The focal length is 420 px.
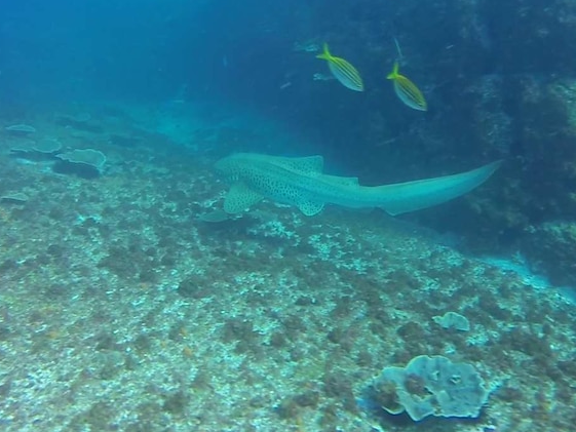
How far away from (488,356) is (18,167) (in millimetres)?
12307

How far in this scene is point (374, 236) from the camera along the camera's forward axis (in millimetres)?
9534

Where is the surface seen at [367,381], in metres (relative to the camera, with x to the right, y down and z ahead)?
(1.04, 2.16, 5.54)

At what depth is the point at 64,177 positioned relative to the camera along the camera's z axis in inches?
456

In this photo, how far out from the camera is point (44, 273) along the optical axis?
24.3ft

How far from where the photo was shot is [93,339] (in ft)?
19.8

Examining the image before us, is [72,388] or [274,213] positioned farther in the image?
[274,213]

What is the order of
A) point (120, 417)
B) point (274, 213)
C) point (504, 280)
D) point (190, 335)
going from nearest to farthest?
point (120, 417) < point (190, 335) < point (504, 280) < point (274, 213)

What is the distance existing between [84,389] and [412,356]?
13.9 ft

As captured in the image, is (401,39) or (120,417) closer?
(120,417)

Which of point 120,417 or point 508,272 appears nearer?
point 120,417

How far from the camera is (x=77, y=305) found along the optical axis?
6.70 m

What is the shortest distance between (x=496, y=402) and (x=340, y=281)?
10.4ft

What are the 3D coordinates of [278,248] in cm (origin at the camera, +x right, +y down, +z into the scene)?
(-18, 68, 883)

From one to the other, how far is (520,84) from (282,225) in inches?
239

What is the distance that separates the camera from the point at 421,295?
741cm

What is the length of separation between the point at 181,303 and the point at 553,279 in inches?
276

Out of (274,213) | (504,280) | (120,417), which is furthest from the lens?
(274,213)

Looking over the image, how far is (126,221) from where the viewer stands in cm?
949

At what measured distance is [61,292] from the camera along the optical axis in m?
6.95

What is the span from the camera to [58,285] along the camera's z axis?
7114mm

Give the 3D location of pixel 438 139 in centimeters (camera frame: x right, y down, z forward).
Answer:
(372, -189, 1013)

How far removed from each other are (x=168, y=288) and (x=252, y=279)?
1.41 m
